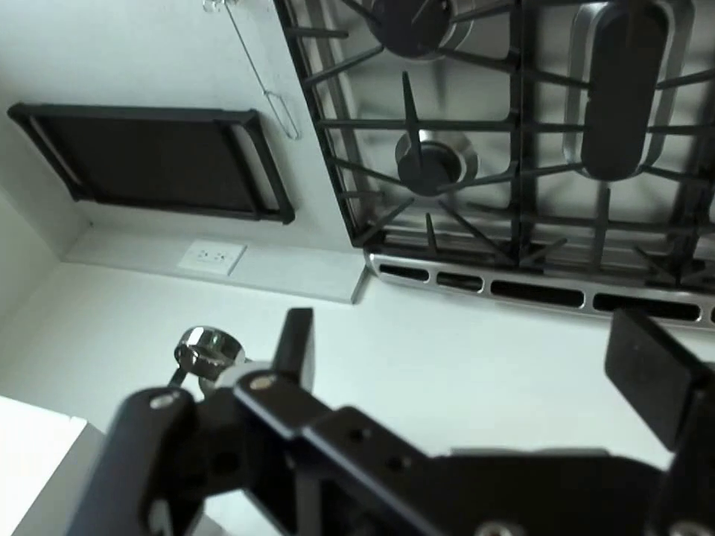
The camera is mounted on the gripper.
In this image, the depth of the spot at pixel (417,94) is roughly 0.712 metres.
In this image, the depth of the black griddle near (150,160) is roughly 0.932 metres.
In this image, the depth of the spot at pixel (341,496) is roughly 0.098 metres.
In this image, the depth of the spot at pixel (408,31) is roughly 0.608 metres.
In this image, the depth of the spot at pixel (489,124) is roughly 0.702 metres.
